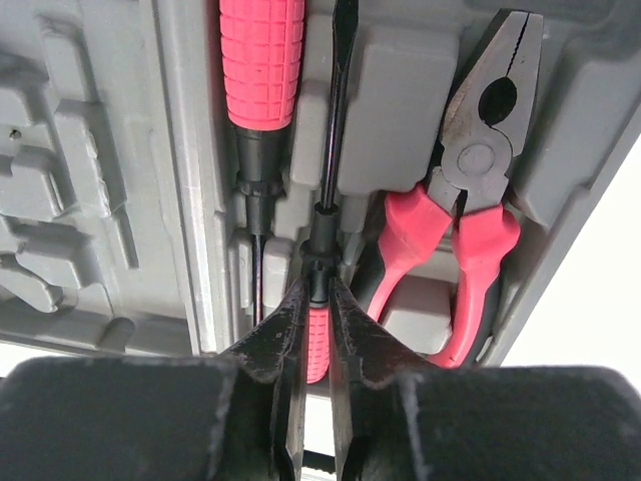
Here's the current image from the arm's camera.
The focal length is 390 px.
Is the screwdriver at (261, 30) positioned to the right of the end effector? no
Which side of the screwdriver at (261, 30) is the pliers at (488, 112) on in the image, left or right? right
Picture-wise, does getting the screwdriver at (261, 30) to the pliers at (488, 112) require moving it down or up? down
